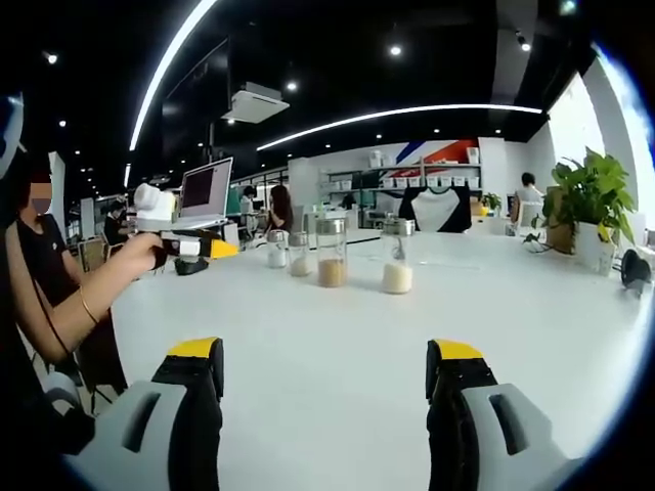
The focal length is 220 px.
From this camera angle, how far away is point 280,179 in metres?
6.105

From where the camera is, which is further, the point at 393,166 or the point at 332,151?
the point at 332,151

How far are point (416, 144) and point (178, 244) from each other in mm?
5531

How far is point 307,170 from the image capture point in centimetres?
613.7

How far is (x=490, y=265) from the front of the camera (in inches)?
16.87

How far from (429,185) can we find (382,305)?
4882 millimetres

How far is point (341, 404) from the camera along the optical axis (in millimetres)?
137

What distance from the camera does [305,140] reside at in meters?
5.413

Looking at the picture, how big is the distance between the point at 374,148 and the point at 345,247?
18.162 feet

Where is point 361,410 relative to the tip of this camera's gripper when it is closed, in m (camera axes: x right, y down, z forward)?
(0.017, 0.072, 0.001)

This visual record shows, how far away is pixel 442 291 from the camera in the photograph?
0.334 m

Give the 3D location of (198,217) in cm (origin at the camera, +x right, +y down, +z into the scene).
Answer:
(-51.0, -11.1, 76.1)

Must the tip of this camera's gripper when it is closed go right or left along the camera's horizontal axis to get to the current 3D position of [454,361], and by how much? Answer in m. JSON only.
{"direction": "right", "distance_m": 0.046}

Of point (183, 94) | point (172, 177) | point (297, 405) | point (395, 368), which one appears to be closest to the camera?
point (297, 405)

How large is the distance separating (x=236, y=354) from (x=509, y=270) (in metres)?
0.567

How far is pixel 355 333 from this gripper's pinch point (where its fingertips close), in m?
0.128

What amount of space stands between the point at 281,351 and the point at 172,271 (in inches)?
19.59

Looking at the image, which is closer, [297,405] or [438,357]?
[438,357]

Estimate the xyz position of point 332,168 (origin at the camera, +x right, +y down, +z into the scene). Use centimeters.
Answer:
(21.0, -219.3, 591.1)

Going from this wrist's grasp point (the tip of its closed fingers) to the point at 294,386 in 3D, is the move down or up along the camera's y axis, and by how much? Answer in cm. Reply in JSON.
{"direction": "down", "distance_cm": 7.0}

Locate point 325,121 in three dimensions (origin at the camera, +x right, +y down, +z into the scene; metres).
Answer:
(0.027, -2.712, 4.186)

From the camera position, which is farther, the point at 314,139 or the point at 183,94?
the point at 314,139

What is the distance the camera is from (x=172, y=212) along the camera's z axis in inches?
11.00

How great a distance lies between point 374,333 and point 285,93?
3.631m

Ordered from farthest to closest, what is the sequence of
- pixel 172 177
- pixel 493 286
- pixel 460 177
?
1. pixel 172 177
2. pixel 460 177
3. pixel 493 286

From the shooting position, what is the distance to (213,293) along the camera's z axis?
1.229 ft

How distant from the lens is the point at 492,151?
3.315 metres
